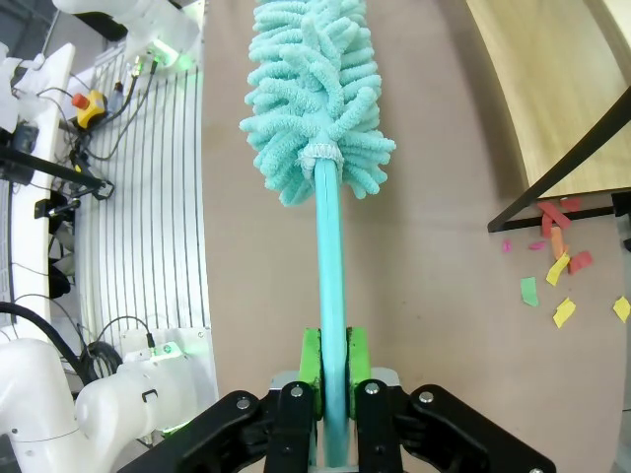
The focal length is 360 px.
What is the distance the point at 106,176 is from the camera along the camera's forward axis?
2.534ft

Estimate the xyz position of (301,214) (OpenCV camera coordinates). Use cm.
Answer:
(-1.7, -4.1, 48.1)

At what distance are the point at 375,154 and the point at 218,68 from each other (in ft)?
1.66

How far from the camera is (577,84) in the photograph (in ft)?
0.82

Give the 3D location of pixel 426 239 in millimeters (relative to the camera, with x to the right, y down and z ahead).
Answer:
(142, -5, 434)

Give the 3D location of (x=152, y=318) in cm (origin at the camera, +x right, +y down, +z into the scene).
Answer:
(-34.4, 15.9, 69.3)

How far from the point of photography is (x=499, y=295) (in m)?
0.40

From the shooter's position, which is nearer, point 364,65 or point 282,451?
point 282,451

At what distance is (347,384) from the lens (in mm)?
126

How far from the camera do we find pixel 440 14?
17.92 inches

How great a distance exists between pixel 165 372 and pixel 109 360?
10.39 inches

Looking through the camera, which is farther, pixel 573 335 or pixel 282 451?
pixel 573 335

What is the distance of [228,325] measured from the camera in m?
0.49

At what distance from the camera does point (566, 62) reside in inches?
10.05

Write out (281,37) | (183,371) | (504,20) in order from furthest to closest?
(183,371) > (504,20) > (281,37)

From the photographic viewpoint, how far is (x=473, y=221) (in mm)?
420

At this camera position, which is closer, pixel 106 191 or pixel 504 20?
pixel 504 20

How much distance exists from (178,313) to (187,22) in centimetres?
68.1

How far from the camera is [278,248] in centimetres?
48.5

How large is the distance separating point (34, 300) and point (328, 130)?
0.89 meters

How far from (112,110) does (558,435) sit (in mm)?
1140

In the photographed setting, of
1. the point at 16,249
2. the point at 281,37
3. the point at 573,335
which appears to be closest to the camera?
the point at 281,37

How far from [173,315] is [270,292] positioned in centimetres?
31.3
